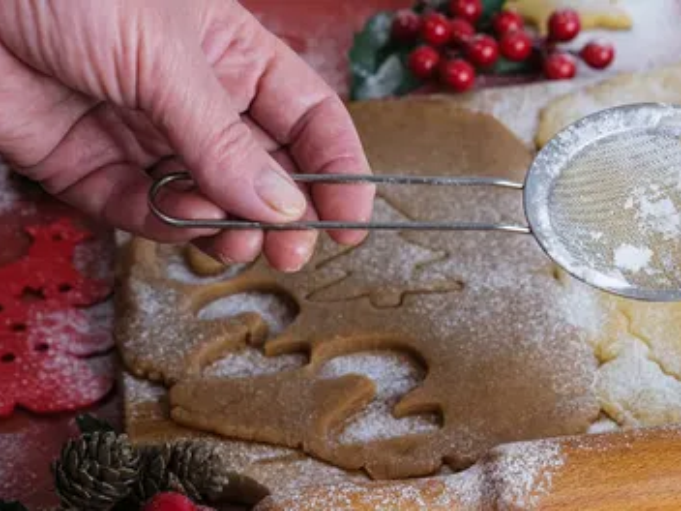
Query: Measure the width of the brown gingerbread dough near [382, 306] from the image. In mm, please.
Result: 162 millimetres.
